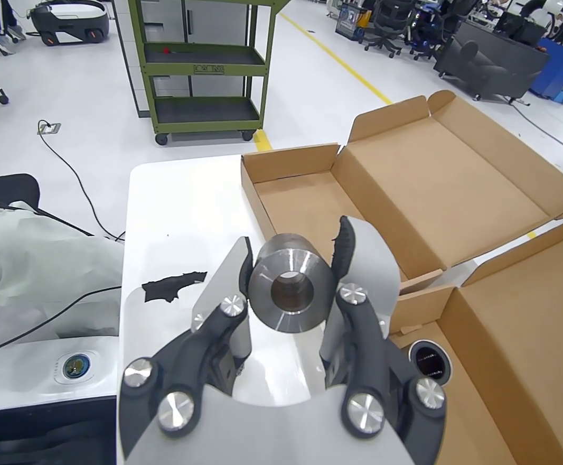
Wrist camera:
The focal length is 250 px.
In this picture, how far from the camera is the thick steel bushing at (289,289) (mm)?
109
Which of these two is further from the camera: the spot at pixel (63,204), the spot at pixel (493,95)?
spot at pixel (493,95)
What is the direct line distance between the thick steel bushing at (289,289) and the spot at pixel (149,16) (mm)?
1727
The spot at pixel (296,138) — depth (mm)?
1691
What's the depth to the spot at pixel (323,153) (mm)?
514
